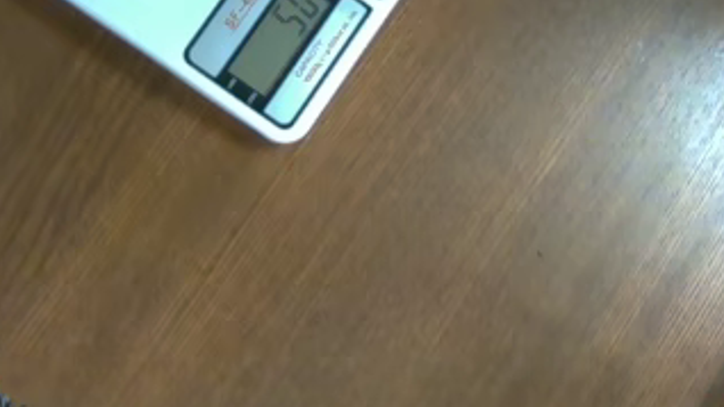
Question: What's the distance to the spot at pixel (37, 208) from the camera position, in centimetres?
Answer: 32.5 centimetres or so.

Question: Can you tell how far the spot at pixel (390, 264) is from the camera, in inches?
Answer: About 13.6 inches.

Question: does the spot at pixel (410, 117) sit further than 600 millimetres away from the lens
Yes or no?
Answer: no

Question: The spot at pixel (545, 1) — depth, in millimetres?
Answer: Its depth is about 357 millimetres.

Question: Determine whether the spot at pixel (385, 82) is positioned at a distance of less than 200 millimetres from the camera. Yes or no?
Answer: no

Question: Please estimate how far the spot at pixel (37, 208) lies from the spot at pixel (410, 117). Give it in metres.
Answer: I get 0.172 metres.

